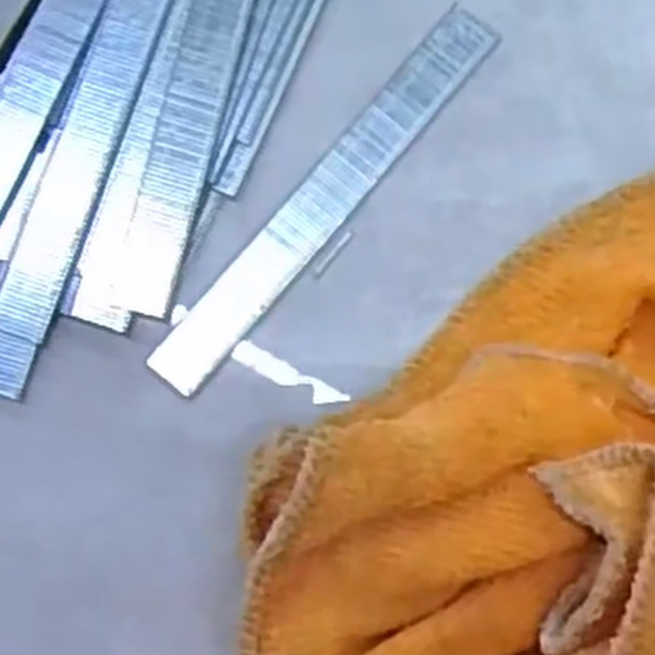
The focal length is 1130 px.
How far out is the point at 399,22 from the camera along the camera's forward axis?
0.277 metres

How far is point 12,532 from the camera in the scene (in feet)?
0.864

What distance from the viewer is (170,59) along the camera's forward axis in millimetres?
268

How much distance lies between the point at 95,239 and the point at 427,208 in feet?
0.259

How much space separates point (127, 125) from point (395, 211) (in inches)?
2.61

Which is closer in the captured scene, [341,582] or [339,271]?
[341,582]

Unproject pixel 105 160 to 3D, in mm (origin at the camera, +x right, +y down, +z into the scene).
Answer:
(-52, -39, 266)

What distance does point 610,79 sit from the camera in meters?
0.276

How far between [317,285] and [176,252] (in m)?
0.034

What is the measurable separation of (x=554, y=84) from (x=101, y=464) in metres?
0.142

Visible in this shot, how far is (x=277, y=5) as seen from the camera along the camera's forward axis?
27.4 centimetres

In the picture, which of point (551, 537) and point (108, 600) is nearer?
point (551, 537)

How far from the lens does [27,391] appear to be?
26.3 cm

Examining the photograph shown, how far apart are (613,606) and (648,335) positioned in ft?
0.226

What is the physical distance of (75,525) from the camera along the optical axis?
26.3 centimetres

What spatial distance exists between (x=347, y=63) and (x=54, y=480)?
4.76 inches

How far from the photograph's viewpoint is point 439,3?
27.8 cm

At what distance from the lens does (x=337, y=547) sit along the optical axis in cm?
23.7

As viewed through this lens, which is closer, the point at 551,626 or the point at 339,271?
the point at 551,626

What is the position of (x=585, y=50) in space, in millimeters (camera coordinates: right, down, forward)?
(63, -68, 277)

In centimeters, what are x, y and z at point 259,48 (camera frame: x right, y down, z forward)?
(-1.6, -6.7, 27.2)
